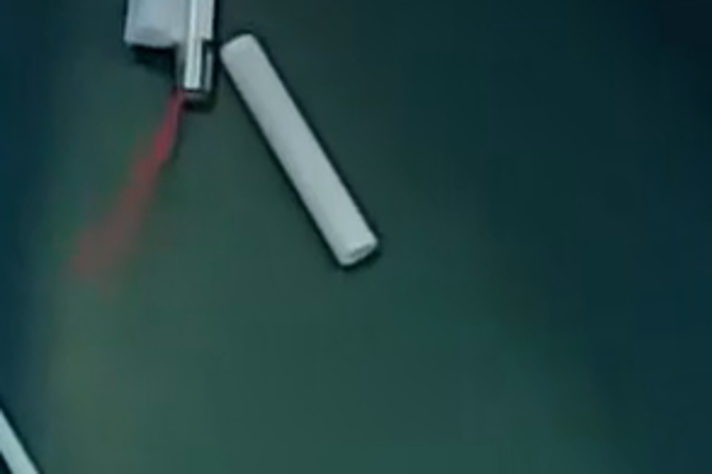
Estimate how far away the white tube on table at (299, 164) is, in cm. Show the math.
Edge pixels: (231, 38), (363, 261)
Actual size ≈ 3.1 cm
Size in the image = sqrt((363 - 231)^2 + (261 - 38)^2) = 259 px
Focal length ≈ 1780 px
Depth = focal length * actual size / size in the image = 1780 * 3.1 / 259 = 21.3 cm
